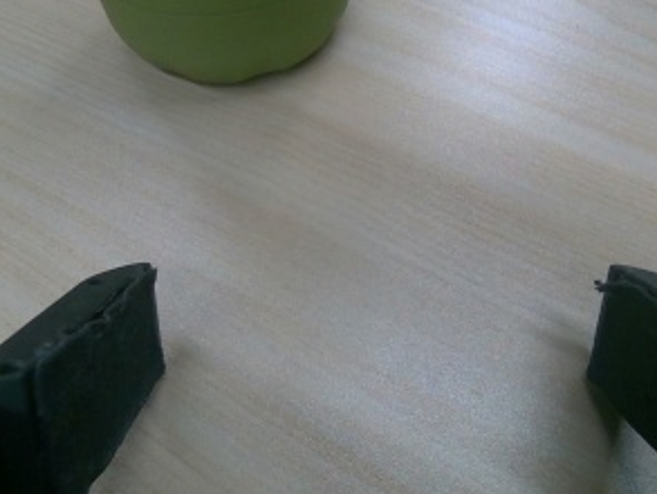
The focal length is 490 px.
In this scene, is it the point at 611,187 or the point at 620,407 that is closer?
the point at 620,407

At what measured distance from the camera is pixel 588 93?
0.452ft

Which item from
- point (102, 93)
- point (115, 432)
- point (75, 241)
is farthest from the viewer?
point (102, 93)

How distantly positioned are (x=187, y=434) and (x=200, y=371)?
1.2cm

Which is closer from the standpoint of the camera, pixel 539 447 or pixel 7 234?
pixel 539 447

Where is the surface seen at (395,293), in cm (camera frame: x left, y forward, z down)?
(-1.5, 10.9, 1.0)

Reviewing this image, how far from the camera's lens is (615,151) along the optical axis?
12.8cm

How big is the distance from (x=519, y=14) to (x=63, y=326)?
0.507ft

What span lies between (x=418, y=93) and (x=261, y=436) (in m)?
0.099

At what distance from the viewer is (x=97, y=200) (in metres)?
0.121

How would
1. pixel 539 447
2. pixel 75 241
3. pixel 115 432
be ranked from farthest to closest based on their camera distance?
pixel 75 241 → pixel 539 447 → pixel 115 432

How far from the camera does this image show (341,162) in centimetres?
12.6

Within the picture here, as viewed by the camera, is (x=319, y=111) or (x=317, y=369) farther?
(x=319, y=111)

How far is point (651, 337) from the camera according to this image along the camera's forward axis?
7.2 centimetres

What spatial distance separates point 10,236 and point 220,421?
0.226 feet

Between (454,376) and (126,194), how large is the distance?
89 millimetres

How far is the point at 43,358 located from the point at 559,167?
12.1 centimetres

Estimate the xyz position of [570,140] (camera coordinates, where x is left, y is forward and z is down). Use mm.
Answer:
(-65, 130, -28)

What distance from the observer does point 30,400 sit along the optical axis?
0.180 ft

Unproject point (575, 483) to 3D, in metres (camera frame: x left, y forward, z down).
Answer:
(-0.047, 0.091, 0.045)

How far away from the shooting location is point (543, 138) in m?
0.130

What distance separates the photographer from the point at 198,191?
12.2 centimetres

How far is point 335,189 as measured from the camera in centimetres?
12.2
